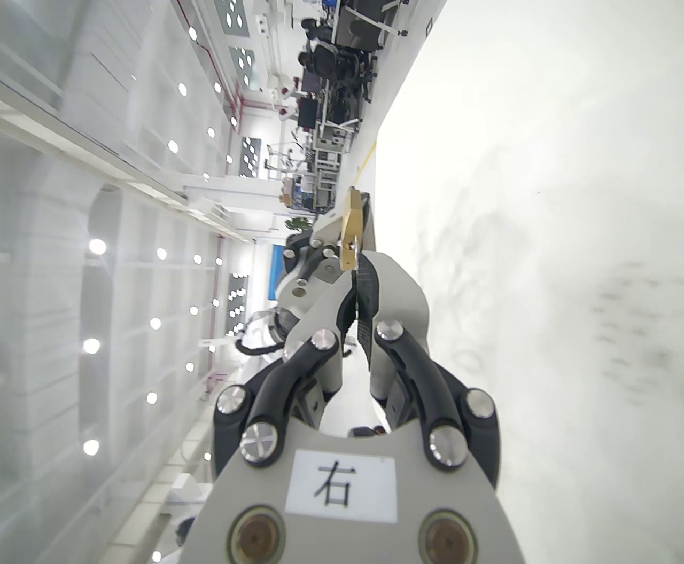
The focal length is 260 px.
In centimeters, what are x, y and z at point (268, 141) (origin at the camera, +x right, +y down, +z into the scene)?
(-183.0, -298.4, 596.0)

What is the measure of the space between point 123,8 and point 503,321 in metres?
4.821

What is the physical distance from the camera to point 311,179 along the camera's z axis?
18.581ft

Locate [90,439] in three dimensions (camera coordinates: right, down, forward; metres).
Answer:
(-3.308, 2.224, 2.884)

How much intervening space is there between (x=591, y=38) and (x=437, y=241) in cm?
19.2

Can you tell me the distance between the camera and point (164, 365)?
4.452 metres

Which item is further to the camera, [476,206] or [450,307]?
[450,307]

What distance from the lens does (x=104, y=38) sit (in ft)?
8.057

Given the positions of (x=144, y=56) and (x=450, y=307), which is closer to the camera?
(x=450, y=307)

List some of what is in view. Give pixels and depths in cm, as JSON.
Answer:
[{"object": "padlock", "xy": [351, 227], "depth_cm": 16.0}]

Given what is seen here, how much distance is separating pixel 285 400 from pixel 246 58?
7121 millimetres

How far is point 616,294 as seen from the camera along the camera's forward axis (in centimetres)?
11.4

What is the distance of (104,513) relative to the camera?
9.537 feet

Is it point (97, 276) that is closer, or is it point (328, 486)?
point (328, 486)

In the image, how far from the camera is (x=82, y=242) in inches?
110.46

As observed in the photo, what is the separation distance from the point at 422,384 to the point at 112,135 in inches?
168.80

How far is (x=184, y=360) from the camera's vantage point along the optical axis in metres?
5.092

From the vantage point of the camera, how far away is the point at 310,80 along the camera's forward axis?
393.8cm
